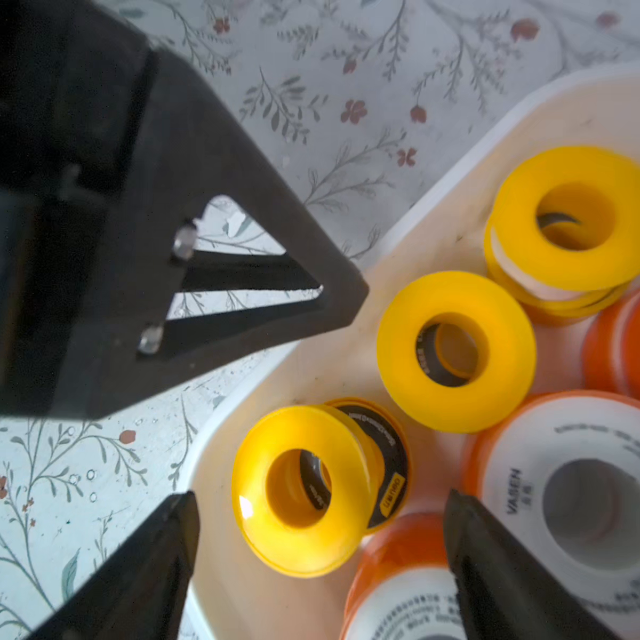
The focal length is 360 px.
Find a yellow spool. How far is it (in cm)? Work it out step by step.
Pixel: (460, 298)
Edges: (377, 352), (535, 352)
Size in pixels = 535 − 377 = 158 px
Real size ≈ 5.7 cm
Depth = focal length × real size / size in pixels = 360 × 5.7 / 158 = 13.0 cm
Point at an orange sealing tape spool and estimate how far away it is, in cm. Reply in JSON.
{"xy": [613, 494], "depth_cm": 13.0}
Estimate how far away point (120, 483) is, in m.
0.209
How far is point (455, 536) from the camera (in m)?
0.097
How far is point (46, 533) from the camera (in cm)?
21.3
